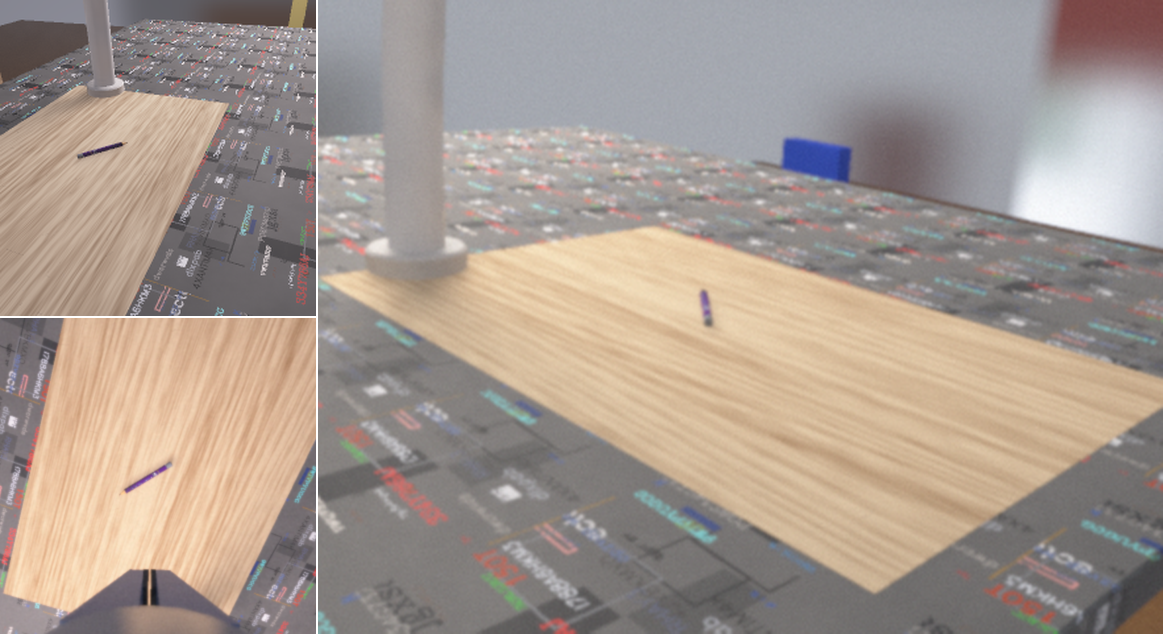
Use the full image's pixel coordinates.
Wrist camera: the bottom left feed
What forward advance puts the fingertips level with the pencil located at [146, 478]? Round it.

Approximately 0.29 meters.

